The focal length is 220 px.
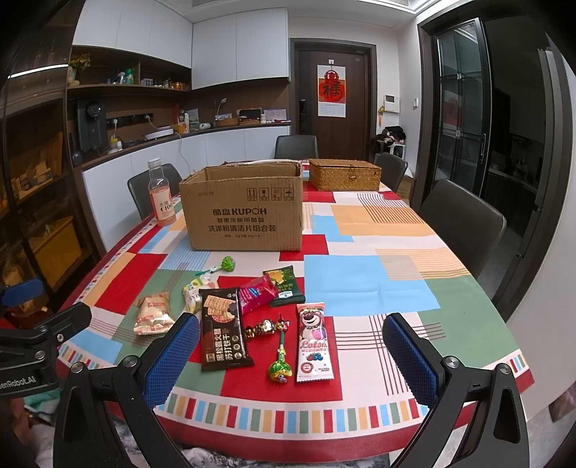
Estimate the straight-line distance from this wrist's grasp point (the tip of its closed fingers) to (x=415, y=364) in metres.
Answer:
0.077

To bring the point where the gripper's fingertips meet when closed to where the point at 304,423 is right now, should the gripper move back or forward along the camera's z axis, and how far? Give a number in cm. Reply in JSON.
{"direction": "forward", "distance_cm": 4.4}

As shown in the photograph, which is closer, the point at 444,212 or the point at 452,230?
the point at 452,230

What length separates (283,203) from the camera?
1.270 feet

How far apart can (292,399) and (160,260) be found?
38.9 cm

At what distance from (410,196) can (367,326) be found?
2.191 m

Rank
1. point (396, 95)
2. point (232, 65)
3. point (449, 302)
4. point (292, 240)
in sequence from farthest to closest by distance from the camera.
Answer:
1. point (396, 95)
2. point (232, 65)
3. point (292, 240)
4. point (449, 302)

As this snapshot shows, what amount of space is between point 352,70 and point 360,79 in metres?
0.149

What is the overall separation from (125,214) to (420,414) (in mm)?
1464

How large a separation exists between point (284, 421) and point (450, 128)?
2.100 metres

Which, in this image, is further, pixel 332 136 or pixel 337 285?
pixel 332 136

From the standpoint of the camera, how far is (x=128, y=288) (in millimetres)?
343

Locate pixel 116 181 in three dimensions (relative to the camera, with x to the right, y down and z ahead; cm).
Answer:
(-98.0, -37.5, 92.0)

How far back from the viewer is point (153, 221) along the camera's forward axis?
599 mm

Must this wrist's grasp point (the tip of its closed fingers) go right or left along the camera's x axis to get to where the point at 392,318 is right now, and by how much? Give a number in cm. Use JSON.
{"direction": "right", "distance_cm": 4.8}

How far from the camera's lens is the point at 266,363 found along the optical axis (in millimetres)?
241

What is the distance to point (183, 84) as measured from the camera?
171.9 cm

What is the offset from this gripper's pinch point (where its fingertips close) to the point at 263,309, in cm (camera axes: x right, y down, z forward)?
(-4.2, 5.4, 18.8)

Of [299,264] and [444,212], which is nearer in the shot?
[299,264]

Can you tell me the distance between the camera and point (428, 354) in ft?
0.219

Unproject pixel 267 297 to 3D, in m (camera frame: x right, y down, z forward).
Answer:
(-0.035, 0.072, 0.315)

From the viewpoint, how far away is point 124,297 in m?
0.323

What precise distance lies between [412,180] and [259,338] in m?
2.271

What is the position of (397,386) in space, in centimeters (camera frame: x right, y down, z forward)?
(12.4, 16.1, 20.1)

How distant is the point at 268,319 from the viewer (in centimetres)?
27.6

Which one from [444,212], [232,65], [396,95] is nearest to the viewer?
[444,212]

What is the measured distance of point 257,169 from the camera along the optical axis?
49.5cm
